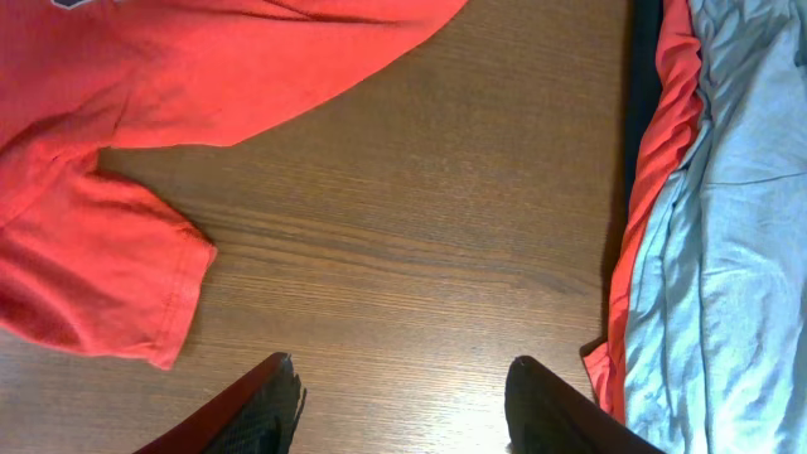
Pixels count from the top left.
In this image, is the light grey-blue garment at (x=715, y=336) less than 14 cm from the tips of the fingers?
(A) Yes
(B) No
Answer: (B) No
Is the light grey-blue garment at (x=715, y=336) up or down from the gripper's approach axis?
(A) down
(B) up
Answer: (A) down
